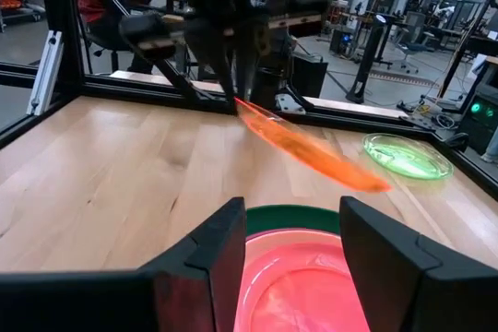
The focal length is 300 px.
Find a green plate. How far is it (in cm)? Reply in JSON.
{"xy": [402, 155], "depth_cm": 54.7}
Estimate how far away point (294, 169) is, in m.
0.445
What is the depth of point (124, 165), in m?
0.384
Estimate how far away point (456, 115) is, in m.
3.585
